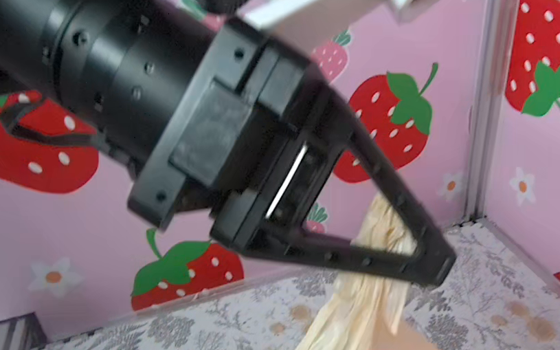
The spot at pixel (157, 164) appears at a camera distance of 14.7 cm.
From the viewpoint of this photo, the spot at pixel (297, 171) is 17.0 cm away.
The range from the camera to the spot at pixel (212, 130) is 14.3 cm.
